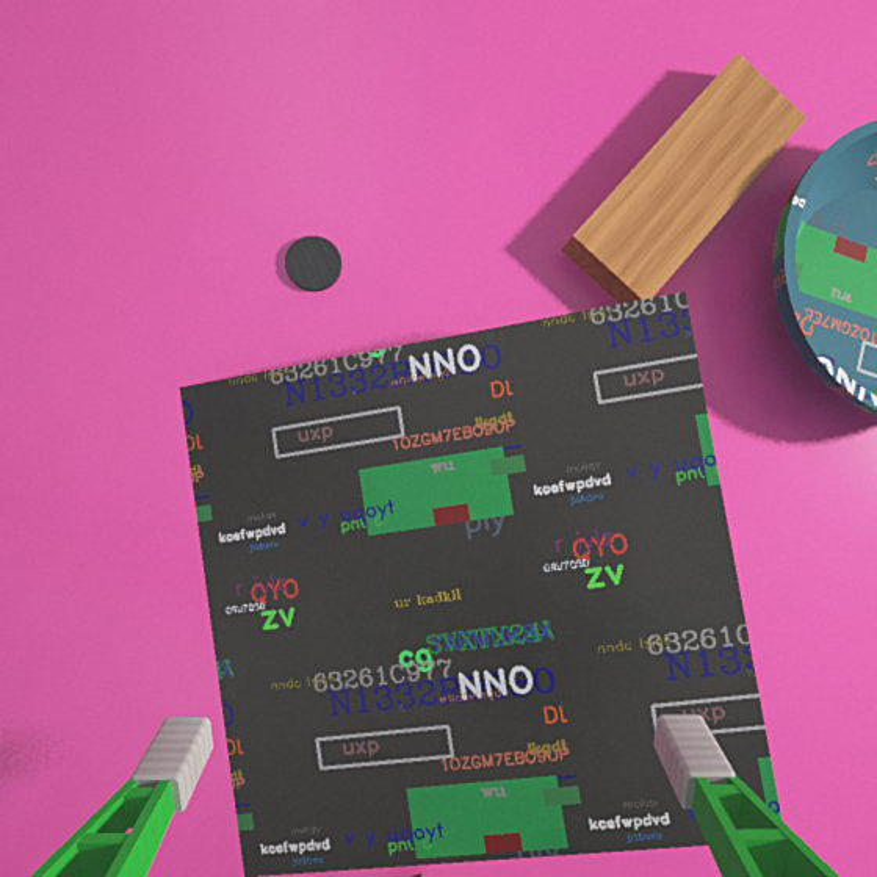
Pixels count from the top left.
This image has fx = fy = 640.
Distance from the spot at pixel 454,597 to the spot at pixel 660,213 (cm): 14.1 cm
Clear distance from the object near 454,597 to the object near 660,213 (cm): 0.6 cm
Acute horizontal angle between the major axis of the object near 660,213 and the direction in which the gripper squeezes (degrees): 48 deg
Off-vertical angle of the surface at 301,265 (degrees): 90 deg
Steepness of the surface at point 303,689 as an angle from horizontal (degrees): 16 deg
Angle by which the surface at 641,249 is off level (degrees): 0 deg
